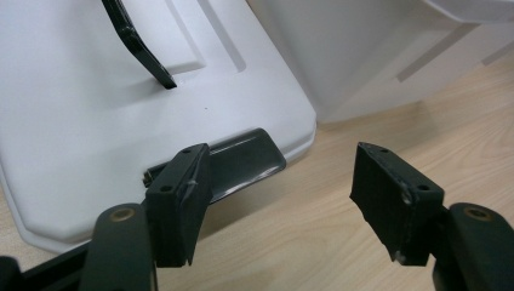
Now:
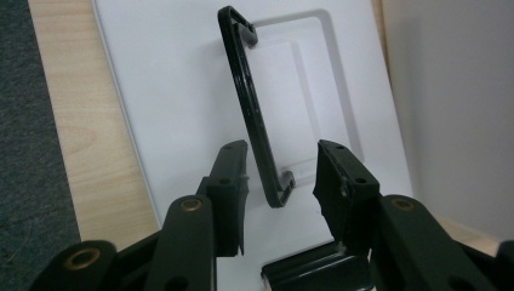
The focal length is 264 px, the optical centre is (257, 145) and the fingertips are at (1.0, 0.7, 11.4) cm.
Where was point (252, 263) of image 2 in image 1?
[133, 167]
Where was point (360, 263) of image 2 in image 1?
[265, 142]
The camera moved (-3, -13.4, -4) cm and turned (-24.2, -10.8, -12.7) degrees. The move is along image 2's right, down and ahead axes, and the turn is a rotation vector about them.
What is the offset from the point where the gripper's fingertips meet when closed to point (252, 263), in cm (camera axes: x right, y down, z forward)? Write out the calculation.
Match in image 1: (133, 167)
Lens distortion: small
With the camera's turn undone = (133, 167) rotated by (24.2, 10.8, 12.7) degrees = (194, 31)
Shift in y = 31 − 263 = -232 px
Pixels from centre = 31 − 145 = -114 px
Depth = (focal length × move down − pixels from centre × move ahead) / shift = (264 × (-13.4) − (-114) × (-4)) / (-232) = (-3537.6 − 456) / (-232) = -3993.6 / (-232) = 17.2 cm
Right of the camera = (x − centre x) × depth / focal length = (252 − 257) × 17.2 / 264 = -0.3 cm
Down from the camera = (y − centre y) × depth / focal length = (263 − 145) × 17.2 / 264 = 7.7 cm
From the fingertips = (right, down, depth) − fingertips = (-0.3, 7.7, 17.2) − (1.0, 0.7, 11.4) = (-1.3, 7.0, 5.8) cm
Between the fingers? no
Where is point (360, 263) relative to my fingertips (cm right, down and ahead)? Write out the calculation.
Match in image 1: (265, 142)
Lens distortion: small
With the camera's turn undone = (265, 142) rotated by (24.2, 10.8, 12.7) degrees = (334, 30)
Shift in y = 30 − 263 = -233 px
Pixels from centre = 30 − 145 = -115 px
Depth = (focal length × move down − pixels from centre × move ahead) / shift = (264 × (-13.4) − (-115) × (-4)) / (-233) = (-3537.6 − 460) / (-233) = -3997.6 / (-233) = 17.2 cm
Right of the camera = (x − centre x) × depth / focal length = (360 − 257) × 17.2 / 264 = 6.7 cm
Down from the camera = (y − centre y) × depth / focal length = (263 − 145) × 17.2 / 264 = 7.7 cm
From the fingertips = (right, down, depth) − fingertips = (6.7, 7.7, 17.2) − (1.0, 0.7, 11.4) = (5.7, 7.0, 5.8) cm
Between the fingers? no
